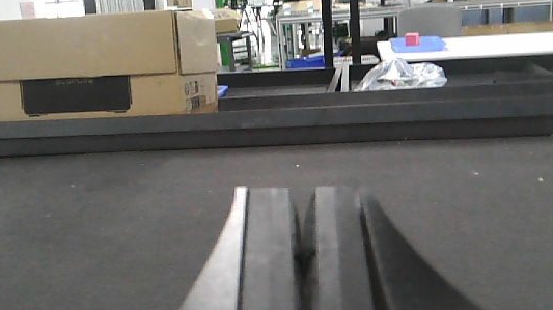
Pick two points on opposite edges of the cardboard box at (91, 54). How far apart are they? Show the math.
Physical size ≈ 21.1 cm
Endpoints: (90, 15), (95, 116)
Size in pixels = √((95 − 90)² + (116 − 15)²) = 101 px
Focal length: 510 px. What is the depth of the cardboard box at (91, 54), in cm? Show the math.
Distance = focal length × physical size ÷ size in pixels = 510 × 21.1 ÷ 101 = 106.5 cm
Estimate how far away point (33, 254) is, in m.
0.697
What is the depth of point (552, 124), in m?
0.956
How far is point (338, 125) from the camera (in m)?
1.014
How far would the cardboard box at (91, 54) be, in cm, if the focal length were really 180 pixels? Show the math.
Distance = focal length × physical size ÷ size in pixels = 180 × 21.1 ÷ 101 = 37.6 cm
